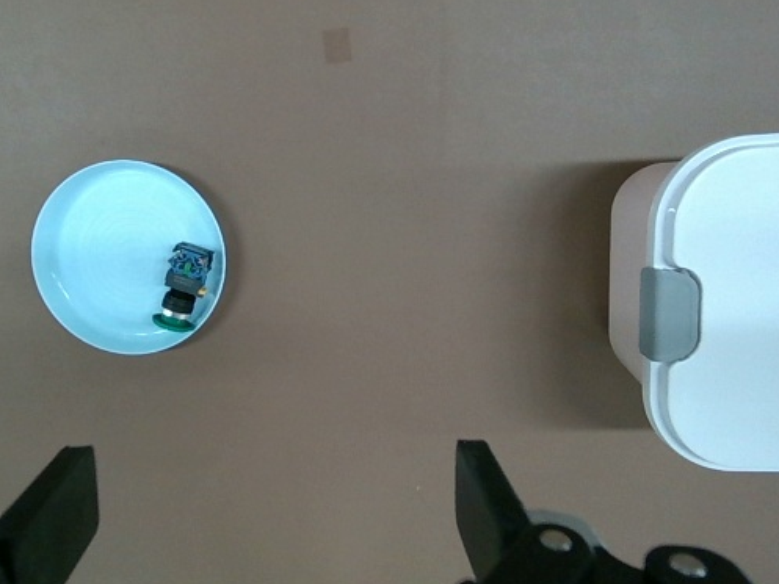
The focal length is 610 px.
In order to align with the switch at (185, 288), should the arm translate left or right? Left.
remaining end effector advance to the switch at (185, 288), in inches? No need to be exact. 15 in.
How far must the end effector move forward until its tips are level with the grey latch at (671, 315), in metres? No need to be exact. 0.24 m.
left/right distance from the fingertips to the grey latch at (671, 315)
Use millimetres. Right: 250 mm.
